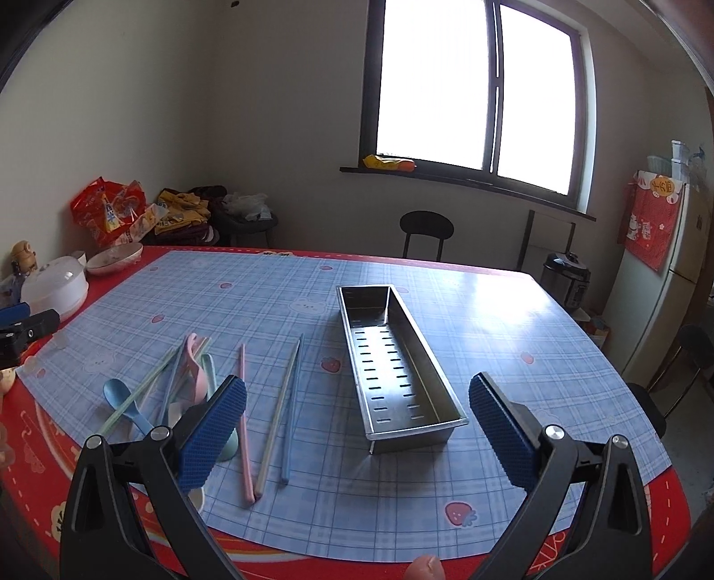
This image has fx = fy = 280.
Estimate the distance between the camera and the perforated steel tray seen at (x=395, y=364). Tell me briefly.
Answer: About 34.8 cm.
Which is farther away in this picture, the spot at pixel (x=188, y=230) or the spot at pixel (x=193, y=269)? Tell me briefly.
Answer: The spot at pixel (x=188, y=230) is further away.
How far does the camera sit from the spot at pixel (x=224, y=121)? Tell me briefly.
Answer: Estimated at 113.3 cm.
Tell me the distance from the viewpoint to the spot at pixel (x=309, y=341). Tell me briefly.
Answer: It's roughly 38.3 cm from the lens.
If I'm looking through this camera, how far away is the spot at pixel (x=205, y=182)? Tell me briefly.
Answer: I'd estimate 124.5 cm.
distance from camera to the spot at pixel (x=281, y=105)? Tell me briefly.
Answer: Looks like 110.7 cm.
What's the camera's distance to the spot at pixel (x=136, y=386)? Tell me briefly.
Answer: Roughly 25.8 cm from the viewpoint.
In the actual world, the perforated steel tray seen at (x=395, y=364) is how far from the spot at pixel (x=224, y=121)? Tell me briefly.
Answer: Somewhere around 150.2 cm.
